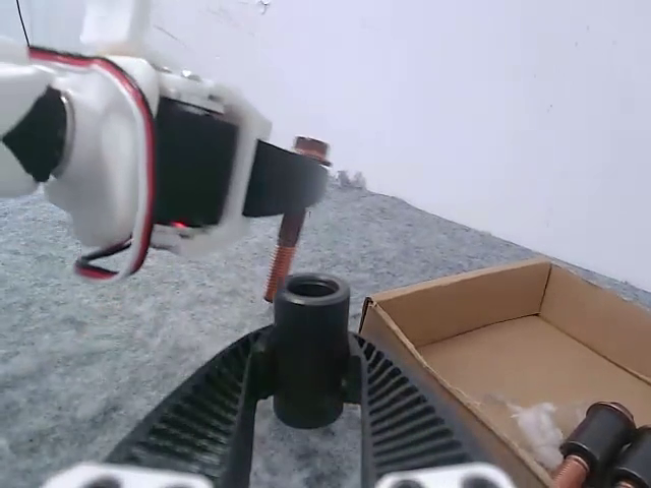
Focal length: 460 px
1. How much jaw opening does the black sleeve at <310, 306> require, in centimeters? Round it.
Just about 2 cm.
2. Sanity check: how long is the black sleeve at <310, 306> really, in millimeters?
About 40 mm, I think.
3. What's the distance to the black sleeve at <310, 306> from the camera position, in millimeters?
It's about 108 mm away.
